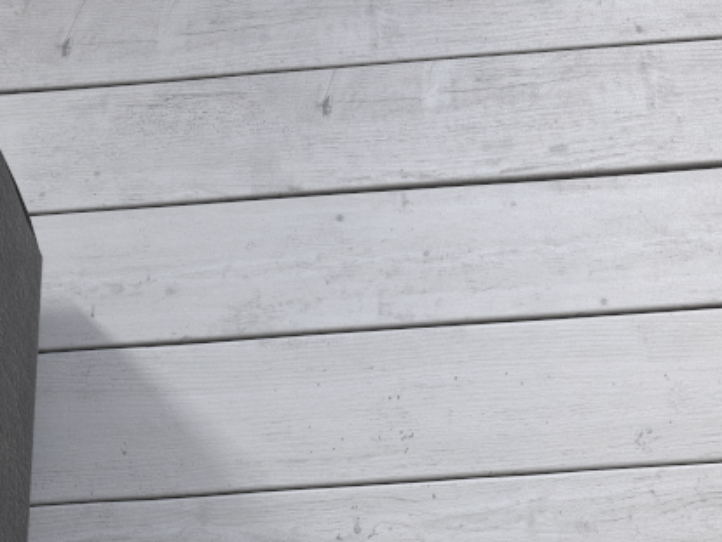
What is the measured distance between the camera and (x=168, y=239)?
5.47 feet

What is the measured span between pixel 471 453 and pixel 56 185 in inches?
21.9

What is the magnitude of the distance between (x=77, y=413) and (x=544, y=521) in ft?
1.57

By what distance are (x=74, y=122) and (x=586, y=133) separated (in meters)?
0.58

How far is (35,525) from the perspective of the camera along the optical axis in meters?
1.50

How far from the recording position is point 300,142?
173cm

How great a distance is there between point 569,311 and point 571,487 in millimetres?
198

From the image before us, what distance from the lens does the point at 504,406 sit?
1547mm

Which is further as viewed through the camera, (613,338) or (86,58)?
(86,58)

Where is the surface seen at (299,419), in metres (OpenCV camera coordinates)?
(-0.06, 0.15, 1.55)

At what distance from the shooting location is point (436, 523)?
1484mm

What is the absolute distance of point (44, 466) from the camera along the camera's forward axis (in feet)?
5.02

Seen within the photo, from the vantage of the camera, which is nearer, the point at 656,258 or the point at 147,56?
the point at 656,258

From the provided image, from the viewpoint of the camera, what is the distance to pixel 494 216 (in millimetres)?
1668

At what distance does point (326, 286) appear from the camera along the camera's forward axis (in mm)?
1630

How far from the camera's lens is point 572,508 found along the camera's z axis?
4.88 feet

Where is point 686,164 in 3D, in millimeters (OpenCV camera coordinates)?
(352, -115, 1692)

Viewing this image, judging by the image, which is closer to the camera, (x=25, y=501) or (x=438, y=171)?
(x=25, y=501)

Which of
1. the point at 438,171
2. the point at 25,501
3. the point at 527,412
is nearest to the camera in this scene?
the point at 25,501

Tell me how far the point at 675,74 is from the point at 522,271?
0.31 meters

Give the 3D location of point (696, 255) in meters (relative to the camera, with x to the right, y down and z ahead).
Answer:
(0.35, -0.02, 1.63)

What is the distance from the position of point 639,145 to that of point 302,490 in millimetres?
542

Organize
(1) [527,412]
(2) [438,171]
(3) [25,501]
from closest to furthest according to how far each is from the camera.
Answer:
(3) [25,501], (1) [527,412], (2) [438,171]
